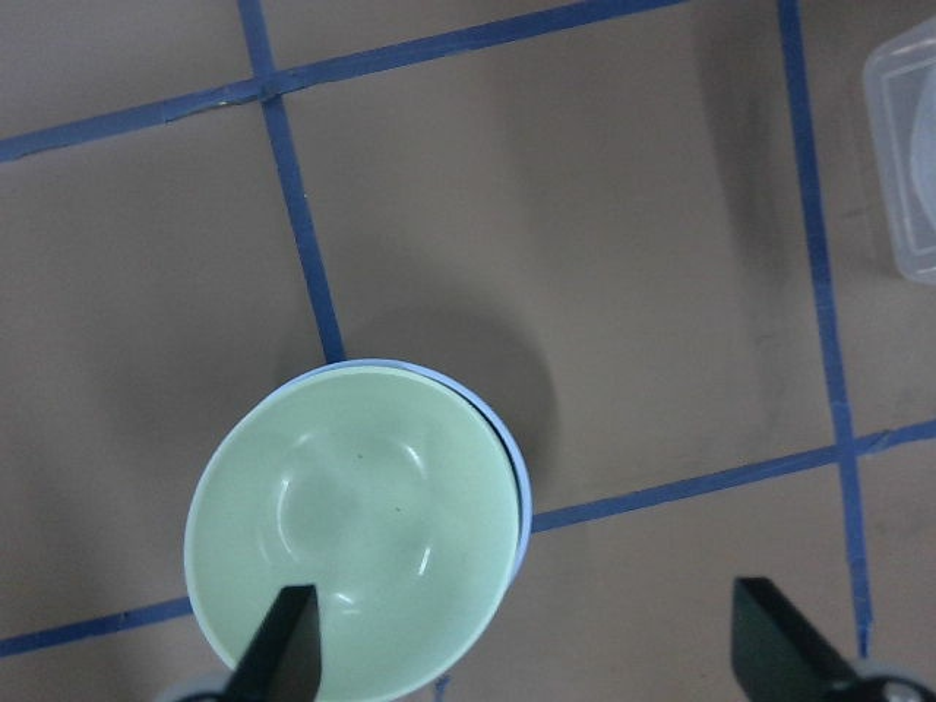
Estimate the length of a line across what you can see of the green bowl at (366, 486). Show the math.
True size ~ 13.6 cm
Opposite edges: (202, 476), (506, 587)
Size in the image = sqrt((506 - 202)**2 + (587 - 476)**2) = 324 px
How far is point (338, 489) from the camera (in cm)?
33.8
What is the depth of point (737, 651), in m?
0.143
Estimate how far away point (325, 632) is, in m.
0.310
